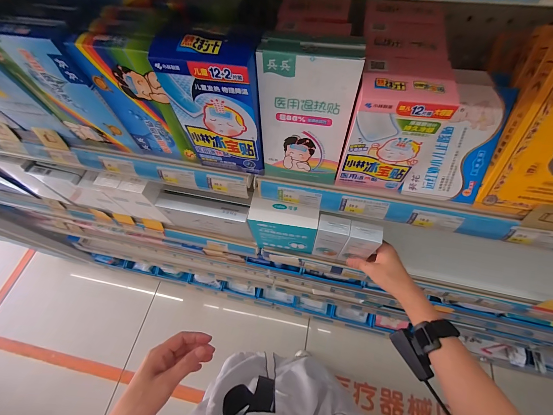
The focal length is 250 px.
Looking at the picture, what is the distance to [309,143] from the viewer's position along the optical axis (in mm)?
306

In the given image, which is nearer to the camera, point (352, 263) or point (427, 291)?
point (352, 263)

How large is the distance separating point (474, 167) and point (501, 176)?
0.029 metres

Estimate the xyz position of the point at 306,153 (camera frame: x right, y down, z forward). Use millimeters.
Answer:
(38, -69, 320)

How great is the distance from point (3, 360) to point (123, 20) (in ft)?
5.532

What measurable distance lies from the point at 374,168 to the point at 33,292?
6.129 ft

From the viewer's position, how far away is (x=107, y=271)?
1516 millimetres

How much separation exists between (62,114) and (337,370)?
1.423 m

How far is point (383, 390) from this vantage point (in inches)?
40.20

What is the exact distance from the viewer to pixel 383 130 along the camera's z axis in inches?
10.15

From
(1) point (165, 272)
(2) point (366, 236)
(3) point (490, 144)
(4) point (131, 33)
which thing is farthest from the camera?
(1) point (165, 272)

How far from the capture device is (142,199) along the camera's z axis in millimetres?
463

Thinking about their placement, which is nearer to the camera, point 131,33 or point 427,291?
point 131,33

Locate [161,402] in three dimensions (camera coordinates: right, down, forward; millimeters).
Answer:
(-139, 235, 299)

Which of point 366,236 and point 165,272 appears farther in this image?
point 165,272

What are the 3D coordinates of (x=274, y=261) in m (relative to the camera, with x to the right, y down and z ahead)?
(-0.004, 0.148, 0.678)

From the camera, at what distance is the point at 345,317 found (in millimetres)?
1054

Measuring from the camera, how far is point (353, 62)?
223mm

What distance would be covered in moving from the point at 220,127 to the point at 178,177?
0.145 metres

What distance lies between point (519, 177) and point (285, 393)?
1.412 ft

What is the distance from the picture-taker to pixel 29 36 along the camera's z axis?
0.835 ft

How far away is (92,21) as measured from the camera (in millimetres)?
273

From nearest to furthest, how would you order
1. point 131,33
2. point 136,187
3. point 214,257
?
point 131,33 → point 136,187 → point 214,257
